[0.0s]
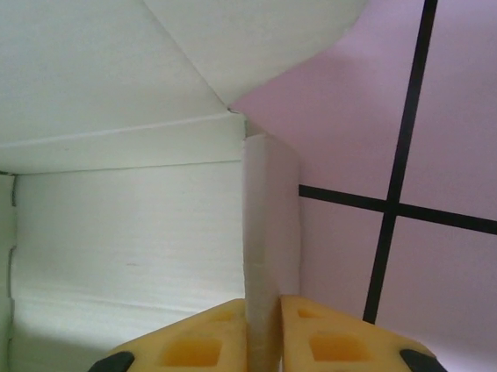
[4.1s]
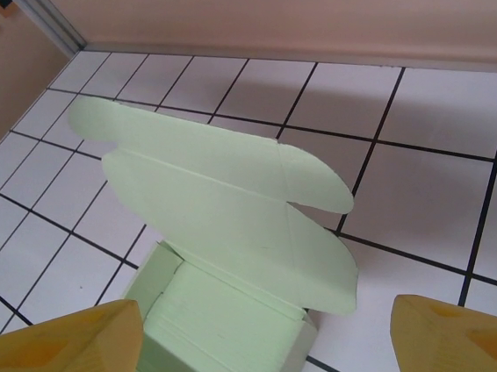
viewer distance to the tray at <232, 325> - 11.3 in
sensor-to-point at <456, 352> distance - 2.5 in
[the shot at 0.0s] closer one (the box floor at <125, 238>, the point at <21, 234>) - the box floor at <125, 238>
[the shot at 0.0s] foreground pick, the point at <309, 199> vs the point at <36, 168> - the point at <309, 199>
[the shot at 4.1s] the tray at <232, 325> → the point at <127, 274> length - 5.2 in
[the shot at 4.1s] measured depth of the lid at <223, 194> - 7.7 in
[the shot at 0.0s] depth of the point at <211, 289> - 5.2 in
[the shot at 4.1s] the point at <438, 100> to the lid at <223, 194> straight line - 9.8 in
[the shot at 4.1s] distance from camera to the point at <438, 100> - 12.7 in
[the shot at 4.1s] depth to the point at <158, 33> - 22.7 in
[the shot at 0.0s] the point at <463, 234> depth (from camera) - 4.0 in
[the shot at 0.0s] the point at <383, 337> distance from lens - 2.6 in
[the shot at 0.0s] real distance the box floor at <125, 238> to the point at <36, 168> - 2.3 in
